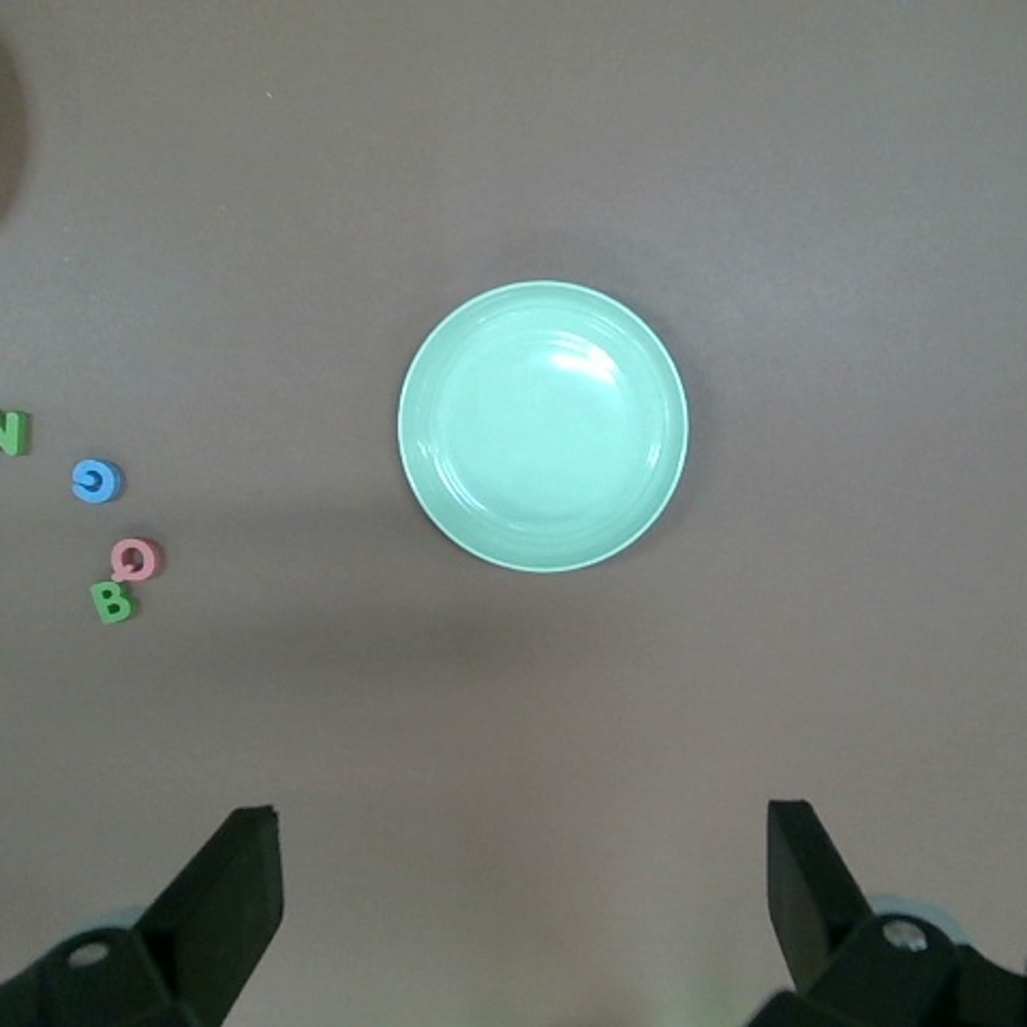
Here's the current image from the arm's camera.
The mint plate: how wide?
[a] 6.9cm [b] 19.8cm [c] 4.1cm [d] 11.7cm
b

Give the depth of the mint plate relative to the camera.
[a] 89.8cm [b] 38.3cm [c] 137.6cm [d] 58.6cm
d

